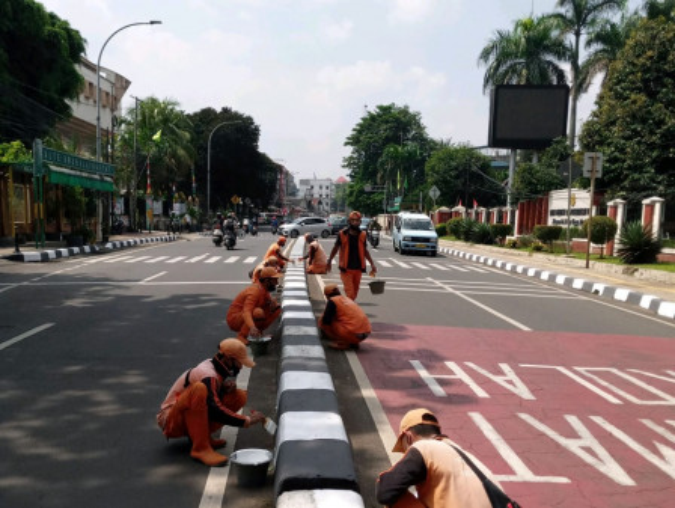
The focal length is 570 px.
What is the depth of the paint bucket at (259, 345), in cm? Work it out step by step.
Endpoints: (247, 344), (270, 344)
Actual size ≈ 26.0 cm
Size in the image = 270 - 247 = 23 px
Distance = focal length × actual size / size in the image = 570 × 26.0 / 23 = 644.3 cm
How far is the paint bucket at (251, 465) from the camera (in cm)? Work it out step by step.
Endpoints: (229, 459), (272, 459)
Actual size ≈ 26.0 cm
Size in the image = 272 - 229 = 43 px
Distance = focal length × actual size / size in the image = 570 × 26.0 / 43 = 344.7 cm
